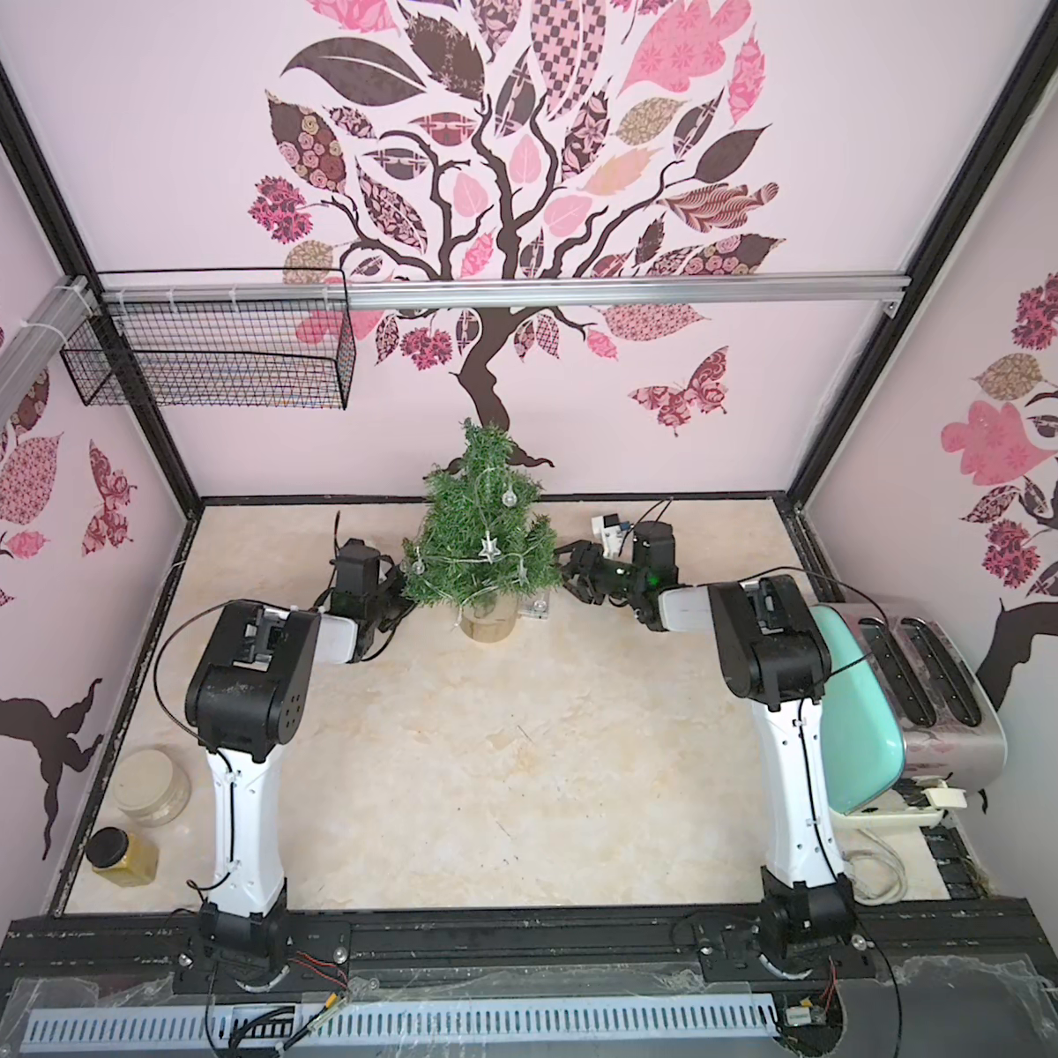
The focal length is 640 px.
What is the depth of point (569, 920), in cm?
78.4
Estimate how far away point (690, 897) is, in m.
0.802
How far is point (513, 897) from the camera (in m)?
0.796
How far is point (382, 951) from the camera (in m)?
0.765
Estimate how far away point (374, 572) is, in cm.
88.6
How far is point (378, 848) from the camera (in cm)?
83.7
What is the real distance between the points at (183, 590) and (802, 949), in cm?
101.6
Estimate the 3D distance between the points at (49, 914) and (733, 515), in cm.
124.4
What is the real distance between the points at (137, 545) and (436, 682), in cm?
56.1
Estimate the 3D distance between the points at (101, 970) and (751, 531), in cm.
118.6
